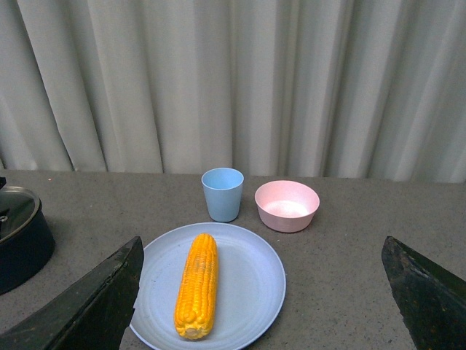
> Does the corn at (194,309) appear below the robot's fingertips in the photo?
yes
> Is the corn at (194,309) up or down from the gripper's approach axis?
down
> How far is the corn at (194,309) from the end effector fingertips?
0.276 m
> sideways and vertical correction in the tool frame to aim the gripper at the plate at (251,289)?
right: 0.017 m, down: 0.276 m
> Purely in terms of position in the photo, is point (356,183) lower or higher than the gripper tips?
higher
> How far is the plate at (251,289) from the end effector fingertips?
0.344 m
